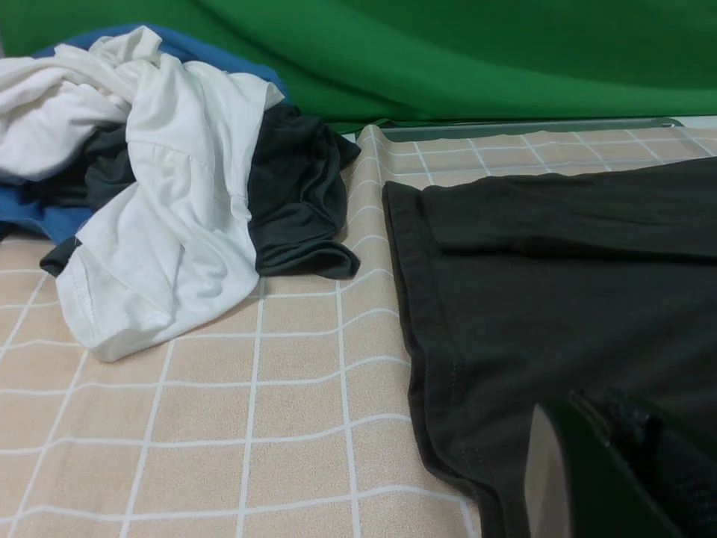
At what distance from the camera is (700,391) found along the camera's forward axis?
1.067 ft

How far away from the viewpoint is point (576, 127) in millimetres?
622

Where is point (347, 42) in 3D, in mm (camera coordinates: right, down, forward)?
(-10, -199, 595)

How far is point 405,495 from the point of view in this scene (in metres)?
0.284

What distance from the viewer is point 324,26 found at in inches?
23.17

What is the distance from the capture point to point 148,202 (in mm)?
430

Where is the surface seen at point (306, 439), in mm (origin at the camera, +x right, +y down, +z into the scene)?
(-24, 79, 311)

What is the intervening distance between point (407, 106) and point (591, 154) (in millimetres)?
167

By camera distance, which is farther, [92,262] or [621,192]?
[621,192]

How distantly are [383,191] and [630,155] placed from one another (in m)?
0.215

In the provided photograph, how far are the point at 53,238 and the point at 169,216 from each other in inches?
3.63

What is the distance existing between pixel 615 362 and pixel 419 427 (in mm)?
111

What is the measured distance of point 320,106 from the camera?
2.069ft

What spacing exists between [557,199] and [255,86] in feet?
0.772

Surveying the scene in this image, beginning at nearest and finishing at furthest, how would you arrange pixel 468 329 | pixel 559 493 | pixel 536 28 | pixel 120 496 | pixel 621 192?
pixel 559 493
pixel 120 496
pixel 468 329
pixel 621 192
pixel 536 28

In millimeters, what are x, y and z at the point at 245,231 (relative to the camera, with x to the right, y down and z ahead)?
(-73, -25, 435)

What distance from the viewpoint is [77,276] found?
0.389 metres

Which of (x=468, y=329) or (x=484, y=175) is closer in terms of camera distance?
(x=468, y=329)

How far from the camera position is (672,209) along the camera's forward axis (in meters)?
0.449

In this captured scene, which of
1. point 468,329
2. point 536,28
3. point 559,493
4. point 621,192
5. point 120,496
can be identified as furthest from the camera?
point 536,28

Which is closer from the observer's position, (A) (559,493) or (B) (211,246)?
(A) (559,493)

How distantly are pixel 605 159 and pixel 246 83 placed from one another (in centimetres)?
29.6

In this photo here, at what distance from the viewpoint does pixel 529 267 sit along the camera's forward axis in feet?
1.389
